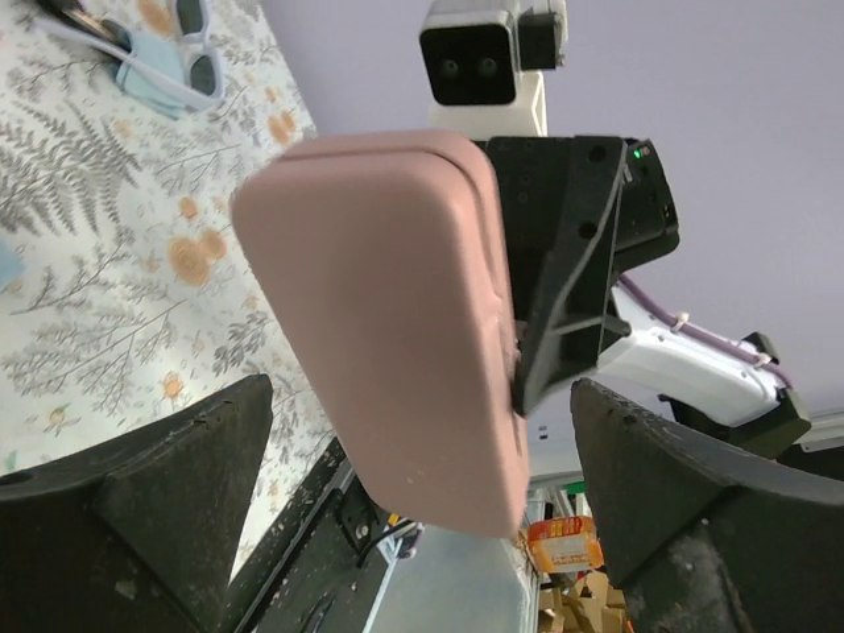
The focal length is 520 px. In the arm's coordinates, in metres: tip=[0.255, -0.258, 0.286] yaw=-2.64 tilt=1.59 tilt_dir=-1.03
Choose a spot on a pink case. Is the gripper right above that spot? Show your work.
Pink case: pixel (371, 234)
Going straight down, the gripper lands at: (417, 388)
Offset right in the image ≈ -0.043 m
Offset up in the image ≈ 0.015 m
Image right, in the arm's axes = (cos(yaw), sin(yaw)) = (cos(-2.64), sin(-2.64)) = (-0.877, -0.481)
Image up, in the arm's axes = (-sin(yaw), cos(yaw)) = (0.481, -0.877)
Move = offset right × image right + offset up × image up = -0.043 × (-0.877, -0.481) + 0.015 × (0.481, -0.877) = (0.045, 0.008) m
New position = tip + move = (0.255, -0.258) + (0.045, 0.008) = (0.300, -0.250) m
Distance to move = √(0.045² + 0.008²) = 0.046 m
Lined up (within 0.02 m)? 0.046 ≥ 0.02, so no
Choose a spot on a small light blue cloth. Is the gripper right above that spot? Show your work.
Small light blue cloth: pixel (9, 263)
Going straight down, the gripper lands at: (417, 388)
Offset right in the image ≈ -0.047 m
Offset up in the image ≈ 0.154 m
Image right, in the arm's axes = (cos(yaw), sin(yaw)) = (cos(-2.64), sin(-2.64)) = (-0.877, -0.481)
Image up, in the arm's axes = (-sin(yaw), cos(yaw)) = (0.481, -0.877)
Move = offset right × image right + offset up × image up = -0.047 × (-0.877, -0.481) + 0.154 × (0.481, -0.877) = (0.115, -0.112) m
New position = tip + move = (0.255, -0.258) + (0.115, -0.112) = (0.370, -0.370) m
Distance to move = √(0.115² + (-0.112)²) = 0.161 m
Lined up (within 0.02 m)? 0.161 ≥ 0.02, so no
